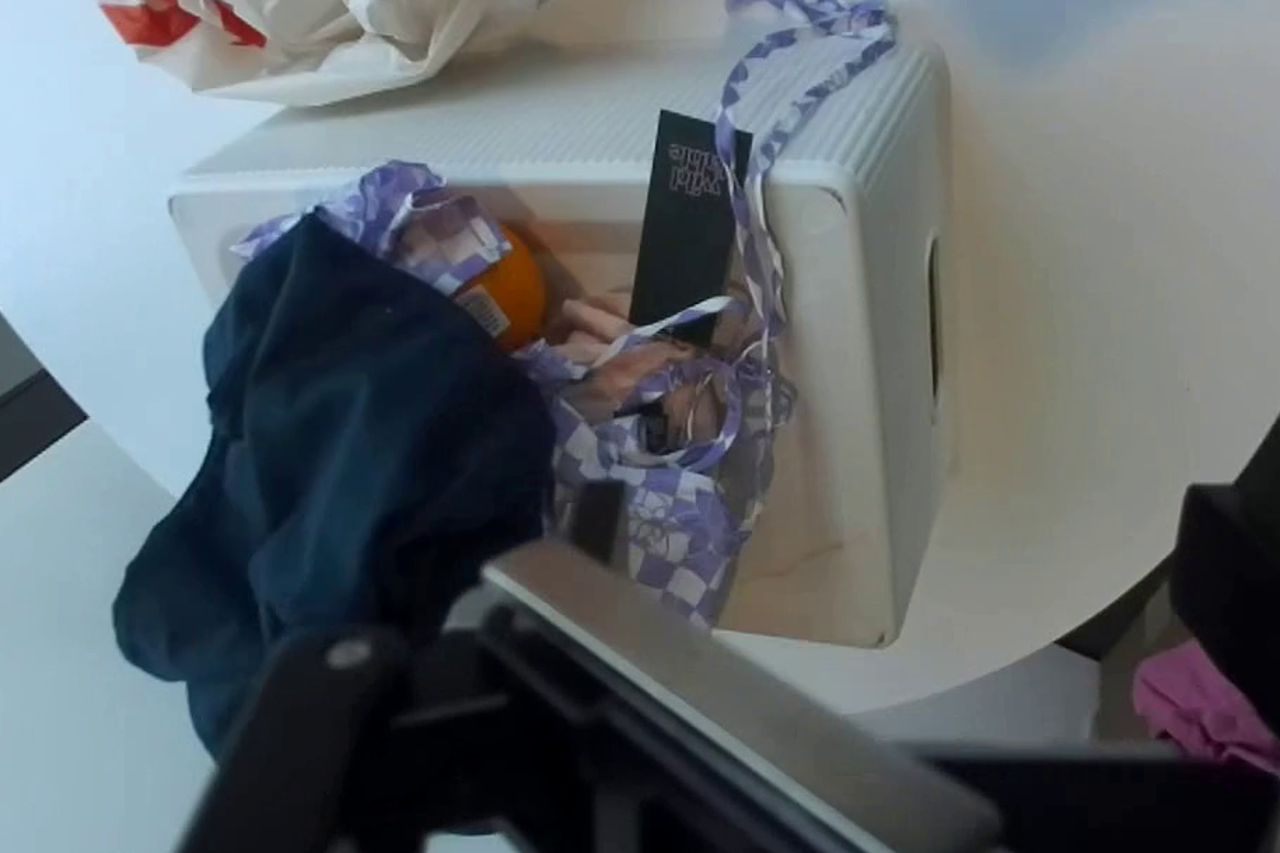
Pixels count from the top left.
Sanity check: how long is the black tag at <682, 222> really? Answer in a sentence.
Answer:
It's about 8.0 centimetres long.
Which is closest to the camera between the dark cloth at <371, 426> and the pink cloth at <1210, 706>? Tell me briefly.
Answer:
the dark cloth
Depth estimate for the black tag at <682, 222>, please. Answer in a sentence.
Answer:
That's 41.9 centimetres.
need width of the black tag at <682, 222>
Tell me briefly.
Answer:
About 3.8 centimetres.
